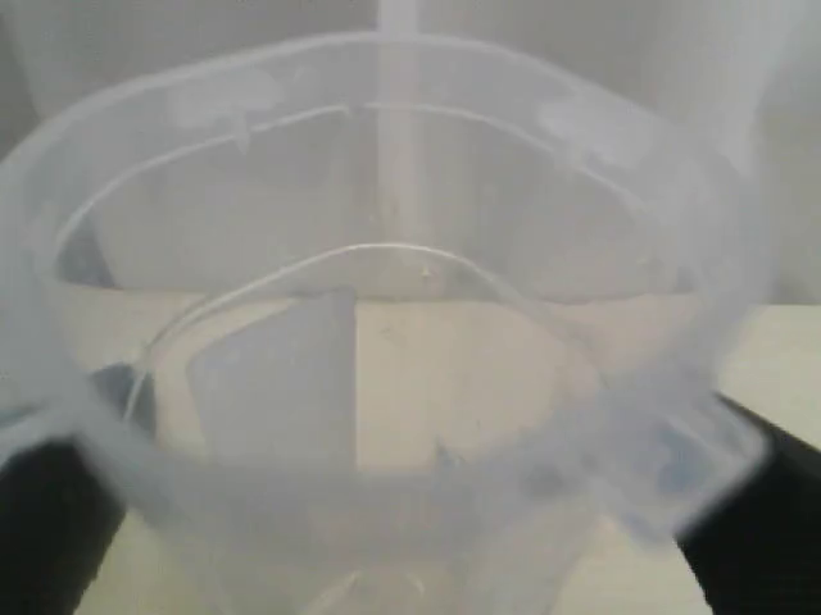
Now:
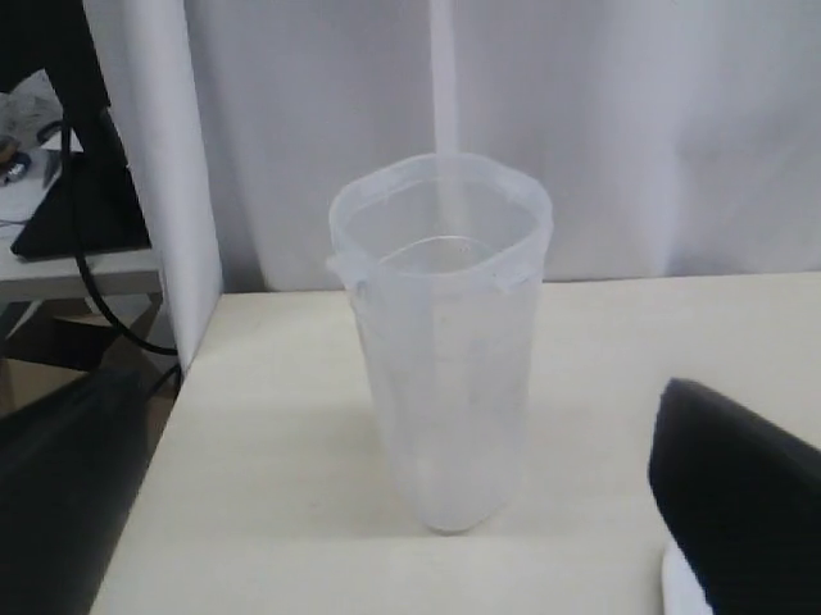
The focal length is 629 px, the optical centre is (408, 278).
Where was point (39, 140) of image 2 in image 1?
out of view
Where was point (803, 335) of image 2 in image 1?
out of view
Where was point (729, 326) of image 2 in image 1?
[805, 374]
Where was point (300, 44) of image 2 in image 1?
out of view
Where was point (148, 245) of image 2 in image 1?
out of view
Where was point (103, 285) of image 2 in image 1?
out of view
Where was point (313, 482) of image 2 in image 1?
out of view
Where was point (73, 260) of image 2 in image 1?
out of view
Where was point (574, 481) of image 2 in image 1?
out of view
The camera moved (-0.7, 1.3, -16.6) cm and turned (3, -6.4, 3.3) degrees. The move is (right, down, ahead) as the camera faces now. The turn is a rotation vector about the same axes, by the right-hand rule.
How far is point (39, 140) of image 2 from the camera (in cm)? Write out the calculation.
Same point in image 1: out of view, so can't triangulate
Estimated depth: about 75.3 cm
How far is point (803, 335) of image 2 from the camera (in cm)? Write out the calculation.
Same point in image 1: out of view, so can't triangulate
Estimated depth: about 40.6 cm
